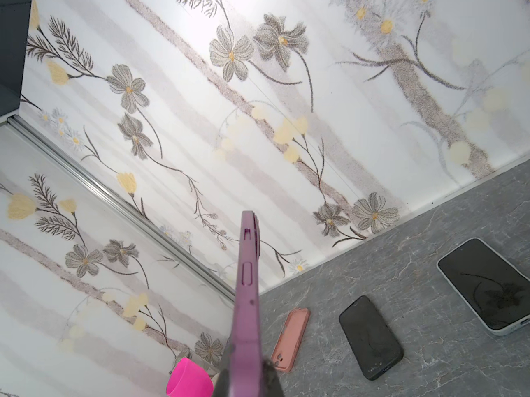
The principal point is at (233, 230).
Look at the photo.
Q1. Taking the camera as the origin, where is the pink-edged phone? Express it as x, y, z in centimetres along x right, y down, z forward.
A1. (10.6, 26.0, 68.0)

